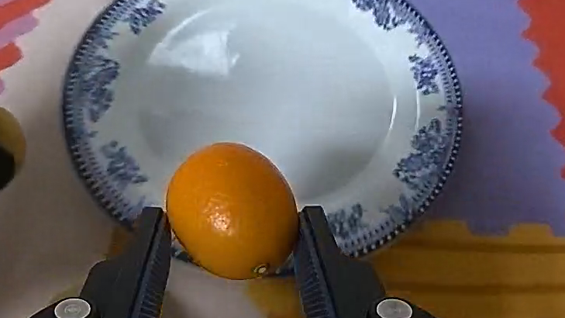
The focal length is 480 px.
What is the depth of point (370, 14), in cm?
29.0
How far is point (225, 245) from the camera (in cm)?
10.8
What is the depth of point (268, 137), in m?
0.245
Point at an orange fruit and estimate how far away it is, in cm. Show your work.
Pixel: (231, 208)
Edges: (193, 154), (274, 269)
Apparent size = sqrt((274 - 193)^2 + (269 - 154)^2) = 141 px
Physical size ≈ 3.4 cm
Depth = focal length * physical size / apparent size = 480 * 3.4 / 141 = 11.6 cm
